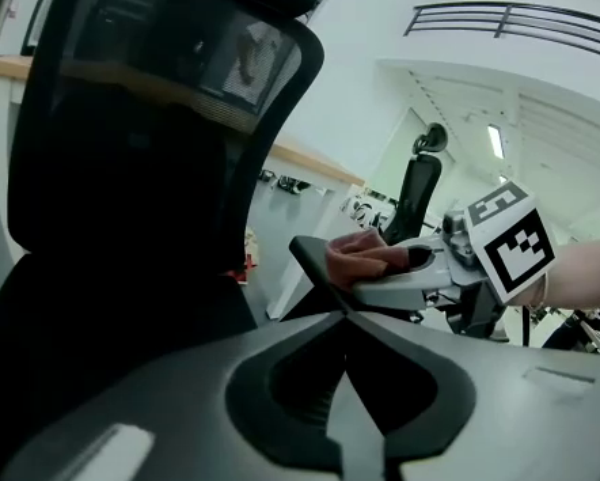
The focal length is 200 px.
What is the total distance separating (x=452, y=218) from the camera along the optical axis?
6.44 inches

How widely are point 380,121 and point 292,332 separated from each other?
369.4 cm

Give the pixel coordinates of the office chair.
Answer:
[155, 141]

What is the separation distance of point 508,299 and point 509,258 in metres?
0.04

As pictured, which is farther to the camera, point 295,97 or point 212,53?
point 295,97

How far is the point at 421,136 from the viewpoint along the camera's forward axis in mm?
923

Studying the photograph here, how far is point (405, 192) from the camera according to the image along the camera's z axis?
1113 mm

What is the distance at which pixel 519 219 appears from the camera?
0.09m

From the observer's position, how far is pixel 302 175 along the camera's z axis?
491 millimetres

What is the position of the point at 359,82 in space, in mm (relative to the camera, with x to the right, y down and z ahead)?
(767, -2298, 2374)

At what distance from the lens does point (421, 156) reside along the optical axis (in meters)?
0.90

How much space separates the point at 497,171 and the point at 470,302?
593.7 centimetres

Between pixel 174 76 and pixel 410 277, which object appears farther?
pixel 174 76

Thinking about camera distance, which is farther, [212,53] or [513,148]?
[513,148]

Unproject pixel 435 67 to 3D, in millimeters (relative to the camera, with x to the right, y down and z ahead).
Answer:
(1580, -2149, 1640)

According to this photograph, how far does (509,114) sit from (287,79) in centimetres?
332.7

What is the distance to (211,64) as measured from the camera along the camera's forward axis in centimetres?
25.6

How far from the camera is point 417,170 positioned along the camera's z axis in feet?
3.18
